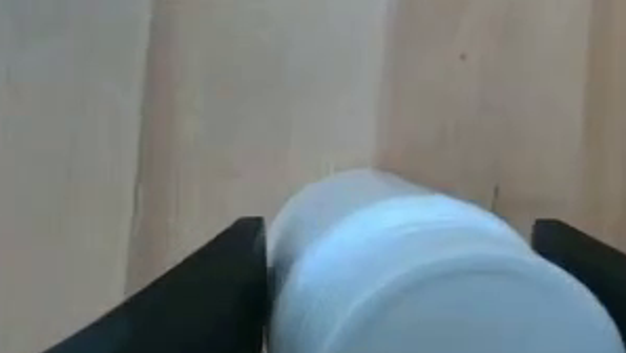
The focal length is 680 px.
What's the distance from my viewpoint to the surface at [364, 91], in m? The surface at [364, 91] sits about 0.144 m away.
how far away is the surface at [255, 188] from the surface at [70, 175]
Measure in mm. Best guess: 37 mm.
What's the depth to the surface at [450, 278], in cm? Somewhere near 7.1 cm.
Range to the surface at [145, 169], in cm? Somewhere near 14.0 cm.
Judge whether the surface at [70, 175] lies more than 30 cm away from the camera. No
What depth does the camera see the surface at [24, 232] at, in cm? About 13.7 cm.
